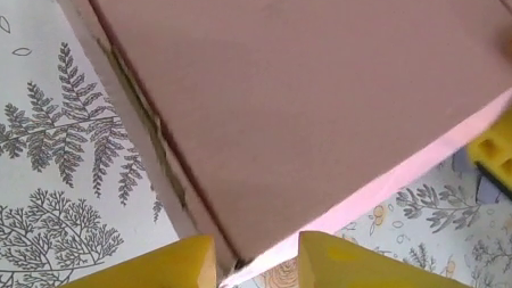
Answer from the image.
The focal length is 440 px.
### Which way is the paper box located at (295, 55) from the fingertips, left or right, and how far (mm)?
14 millimeters right

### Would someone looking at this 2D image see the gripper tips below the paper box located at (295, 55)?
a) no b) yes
b

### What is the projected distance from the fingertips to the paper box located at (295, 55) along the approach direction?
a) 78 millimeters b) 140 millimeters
a

